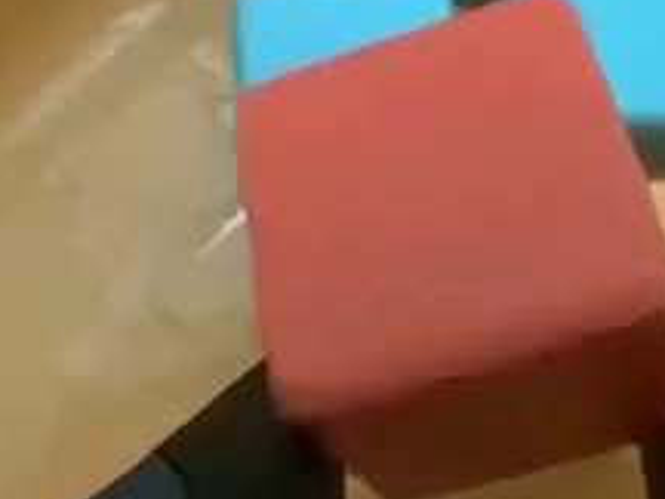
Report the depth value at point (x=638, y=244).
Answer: around 6.8 centimeters
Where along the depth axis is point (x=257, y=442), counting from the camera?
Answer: around 7.9 centimeters
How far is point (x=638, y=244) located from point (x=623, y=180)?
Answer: around 0.5 centimeters
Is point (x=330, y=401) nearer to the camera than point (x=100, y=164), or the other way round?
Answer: point (x=330, y=401)
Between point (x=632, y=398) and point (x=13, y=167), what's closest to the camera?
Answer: point (x=632, y=398)
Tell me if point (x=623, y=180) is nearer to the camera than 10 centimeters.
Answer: yes
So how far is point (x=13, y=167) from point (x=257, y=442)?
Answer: around 9.2 centimeters
